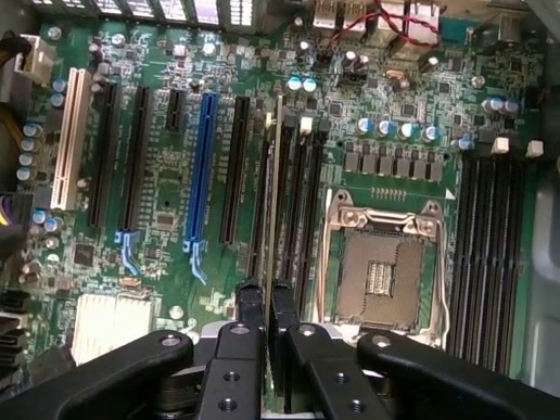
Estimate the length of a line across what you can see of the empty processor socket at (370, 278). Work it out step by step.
Physical size ≈ 4.7 cm
Opposite edges: (342, 275), (419, 284)
Apparent size = √((419 − 342)² + (284 − 275)²) = 78 px
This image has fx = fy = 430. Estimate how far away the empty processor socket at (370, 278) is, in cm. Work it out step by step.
Depth = focal length × physical size / apparent size = 430 × 4.7 / 78 = 25.9 cm
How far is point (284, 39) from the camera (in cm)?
27.0
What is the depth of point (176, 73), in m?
0.27
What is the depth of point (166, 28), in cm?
27.2
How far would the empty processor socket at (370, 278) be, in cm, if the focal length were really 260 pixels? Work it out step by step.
Depth = focal length × physical size / apparent size = 260 × 4.7 / 78 = 15.7 cm
